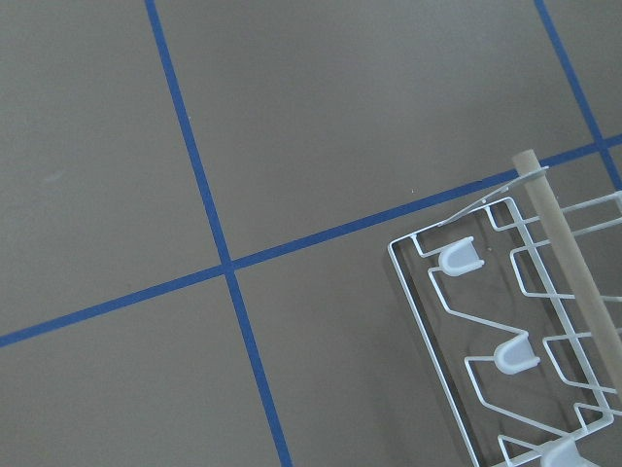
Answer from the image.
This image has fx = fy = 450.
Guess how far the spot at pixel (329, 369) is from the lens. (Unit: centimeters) 43.2 centimeters.
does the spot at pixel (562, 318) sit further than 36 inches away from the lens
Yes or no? No.
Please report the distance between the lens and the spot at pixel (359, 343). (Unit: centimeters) 43.6 centimeters.
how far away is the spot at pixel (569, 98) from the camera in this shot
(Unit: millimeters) 472 millimeters.
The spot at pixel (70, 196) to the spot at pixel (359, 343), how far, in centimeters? 32.6 centimeters.
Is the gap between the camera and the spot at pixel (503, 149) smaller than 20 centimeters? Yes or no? No.
